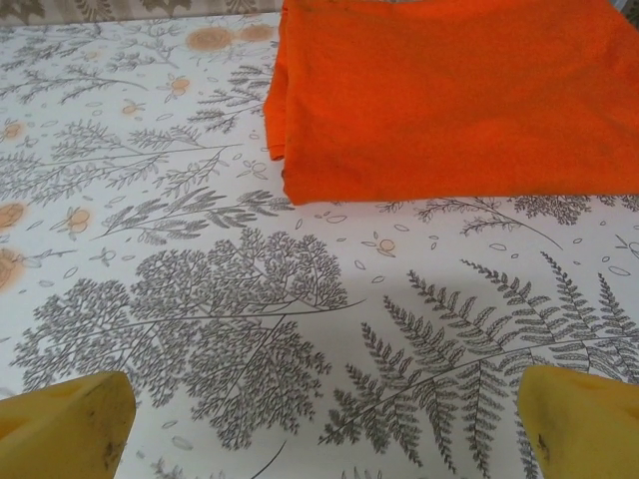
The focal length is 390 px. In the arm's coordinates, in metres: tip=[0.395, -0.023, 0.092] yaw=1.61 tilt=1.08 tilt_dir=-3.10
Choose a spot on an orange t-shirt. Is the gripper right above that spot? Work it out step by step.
Orange t-shirt: pixel (449, 90)
Spot straight below the gripper: (329, 442)
Gap right in the picture ≈ 0.083 m
Gap up in the picture ≈ 0.199 m
Picture right, in the arm's axes = (cos(yaw), sin(yaw)) = (cos(1.61), sin(1.61)) = (-0.039, 0.999)
Picture up, in the arm's axes = (-sin(yaw), cos(yaw)) = (-0.999, -0.039)
Move = gap right × picture right + gap up × picture up = 0.083 × (-0.039, 0.999) + 0.199 × (-0.999, -0.039) = (-0.202, 0.075) m
Goal = tip + move = (0.395, -0.023) + (-0.202, 0.075) = (0.193, 0.052) m
Length of the move = √((-0.202)² + 0.075²) = 0.215 m
Lined up (within 0.02 m)? 0.215 ≥ 0.02, so no
